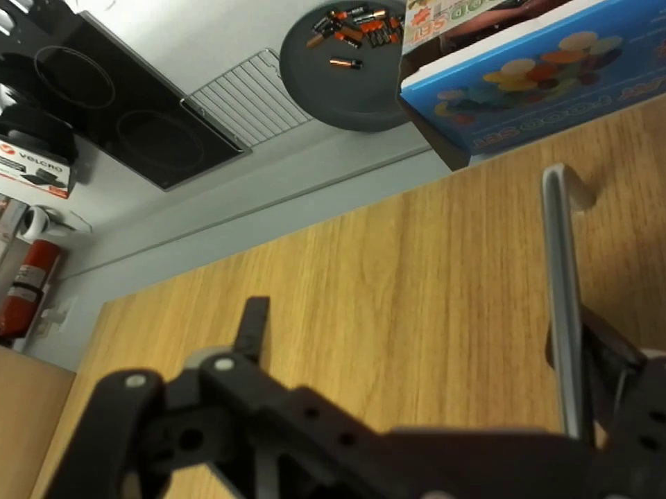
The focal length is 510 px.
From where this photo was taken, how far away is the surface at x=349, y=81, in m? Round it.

Its depth is about 0.82 m.

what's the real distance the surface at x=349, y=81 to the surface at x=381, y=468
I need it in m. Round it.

It comes to 0.80 m.

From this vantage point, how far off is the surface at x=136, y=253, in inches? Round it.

Maybe 51 in.

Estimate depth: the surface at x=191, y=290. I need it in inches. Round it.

Somewhere near 15 in.

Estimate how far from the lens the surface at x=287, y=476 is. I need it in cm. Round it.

I'd say 10 cm.

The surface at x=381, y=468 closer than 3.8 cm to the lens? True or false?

false

